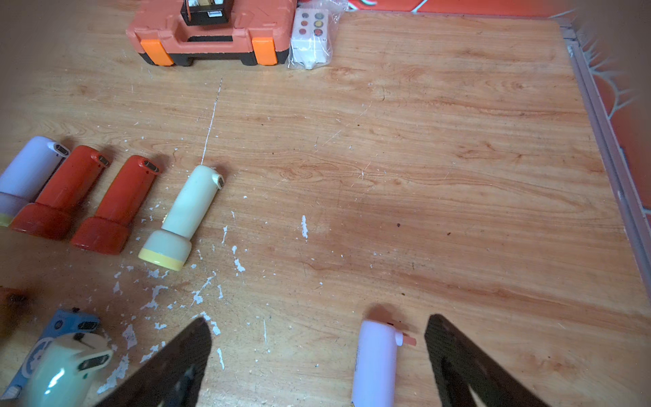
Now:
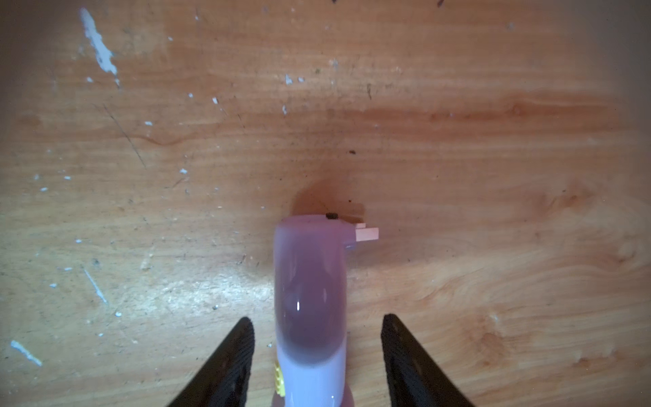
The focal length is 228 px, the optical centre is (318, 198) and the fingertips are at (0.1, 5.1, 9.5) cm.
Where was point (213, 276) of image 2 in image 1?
[320, 344]
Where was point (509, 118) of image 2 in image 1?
[496, 297]
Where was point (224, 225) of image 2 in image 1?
[332, 315]
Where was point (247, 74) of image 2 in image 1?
[357, 247]
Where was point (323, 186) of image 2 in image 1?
[386, 308]
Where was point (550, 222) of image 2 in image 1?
[543, 379]
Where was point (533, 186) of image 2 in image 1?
[523, 346]
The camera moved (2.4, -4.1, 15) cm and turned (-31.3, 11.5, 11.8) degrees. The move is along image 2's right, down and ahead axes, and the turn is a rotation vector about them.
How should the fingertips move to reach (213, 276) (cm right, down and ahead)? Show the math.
Same point in image 1: (320, 344)
Lens distortion: small
With the camera's turn undone = (320, 344) rotated by (31.3, -11.5, -11.8) degrees = (290, 206)
Disparity in x = 290 - 213 = 77 px
Pixels from centre = 290 - 318 = -28 px
Depth = (focal length * move right - pixels from centre * move ahead) / disparity = (228 * 2.4 - (-28) * 15) / 77 = (547.2 - (-420)) / 77 = 967.2 / 77 = 12.6 cm
Right of the camera ~ -5.8 cm
Down from the camera ~ 4.0 cm
Offset = (right, down, depth) - fingertips = (-5.8, 4.0, 12.6) - (0.1, 5.1, 9.5) = (-5.9, -1.1, 3.1) cm
Between the fingers? no
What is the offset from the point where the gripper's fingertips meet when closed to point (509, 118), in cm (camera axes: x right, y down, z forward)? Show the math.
Same point in image 1: (496, 297)
Lens distortion: small
With the camera's turn undone = (496, 297) rotated by (31.3, -11.5, -11.8) degrees = (428, 135)
Disparity in x = 428 - 509 = -81 px
Pixels from centre = 428 - 318 = 110 px
Depth = (focal length * move right - pixels from centre * move ahead) / disparity = (228 * 2.4 - 110 * 15) / (-81) = (547.2 - 1650) / (-81) = -1102.8 / (-81) = 13.6 cm
Right of the camera ~ 11.4 cm
Down from the camera ~ -4.5 cm
Offset = (right, down, depth) - fingertips = (11.4, -4.5, 13.6) - (0.1, 5.1, 9.5) = (11.3, -9.6, 4.1) cm
Between the fingers? no
